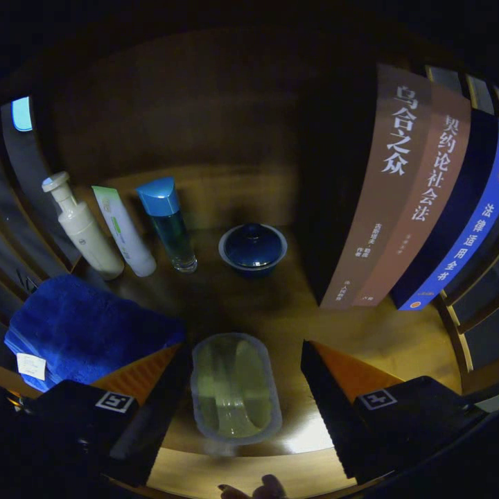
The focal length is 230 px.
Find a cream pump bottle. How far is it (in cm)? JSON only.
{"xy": [84, 232], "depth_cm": 21.7}
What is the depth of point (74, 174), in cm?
25.1
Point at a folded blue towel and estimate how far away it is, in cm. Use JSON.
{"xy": [86, 331], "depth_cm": 15.8}
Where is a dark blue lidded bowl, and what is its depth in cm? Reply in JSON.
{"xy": [252, 247], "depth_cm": 23.7}
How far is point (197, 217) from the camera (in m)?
0.330
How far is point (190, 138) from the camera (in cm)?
23.3
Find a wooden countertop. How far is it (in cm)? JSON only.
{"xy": [388, 339], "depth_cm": 19.8}
